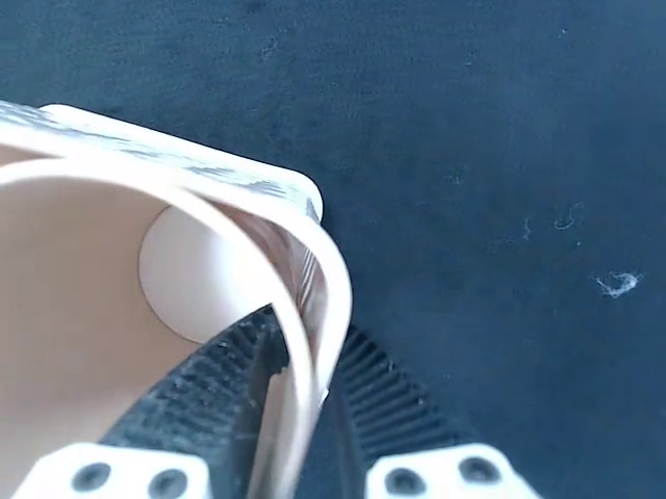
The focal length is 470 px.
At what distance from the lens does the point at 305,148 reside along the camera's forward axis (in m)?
0.232

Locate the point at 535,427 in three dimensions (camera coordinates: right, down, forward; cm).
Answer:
(10.8, 9.6, 24.6)

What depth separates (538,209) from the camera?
244 millimetres

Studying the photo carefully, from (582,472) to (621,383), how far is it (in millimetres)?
52

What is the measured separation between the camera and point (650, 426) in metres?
0.252

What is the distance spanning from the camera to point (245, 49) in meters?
0.230

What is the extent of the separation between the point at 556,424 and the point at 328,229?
0.515 feet

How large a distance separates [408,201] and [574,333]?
4.40 inches

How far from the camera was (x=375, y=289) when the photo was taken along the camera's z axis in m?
0.237

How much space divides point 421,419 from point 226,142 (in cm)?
17.6

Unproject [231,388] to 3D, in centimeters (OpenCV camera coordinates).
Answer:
(-2.0, 2.9, 9.6)

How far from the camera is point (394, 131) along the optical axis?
0.776 feet

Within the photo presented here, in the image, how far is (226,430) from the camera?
0.085 m

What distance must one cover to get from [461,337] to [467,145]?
0.322 feet

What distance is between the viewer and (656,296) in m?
0.250

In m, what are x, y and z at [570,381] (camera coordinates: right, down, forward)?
(0.127, 0.072, 0.247)

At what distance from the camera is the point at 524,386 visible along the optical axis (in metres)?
0.245

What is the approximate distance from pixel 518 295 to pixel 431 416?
6.88 inches
